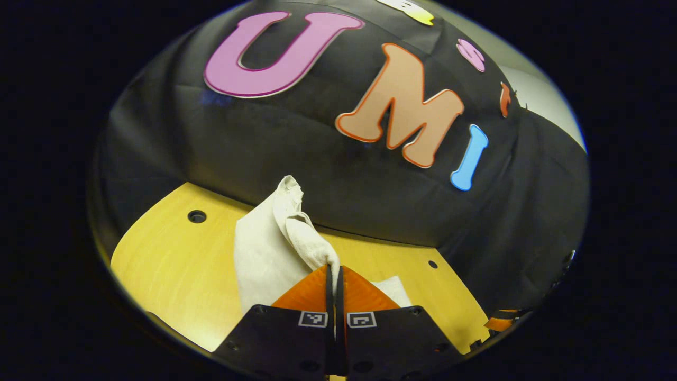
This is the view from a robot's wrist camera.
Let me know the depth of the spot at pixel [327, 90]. About 27.9 centimetres
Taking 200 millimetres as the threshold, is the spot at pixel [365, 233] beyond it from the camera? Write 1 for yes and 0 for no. 1
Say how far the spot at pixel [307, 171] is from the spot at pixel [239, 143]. About 17.8 centimetres
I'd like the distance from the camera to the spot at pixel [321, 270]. About 12.3 centimetres
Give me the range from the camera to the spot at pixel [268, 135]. About 32.0 centimetres
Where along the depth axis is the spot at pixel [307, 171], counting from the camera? About 38.8 centimetres
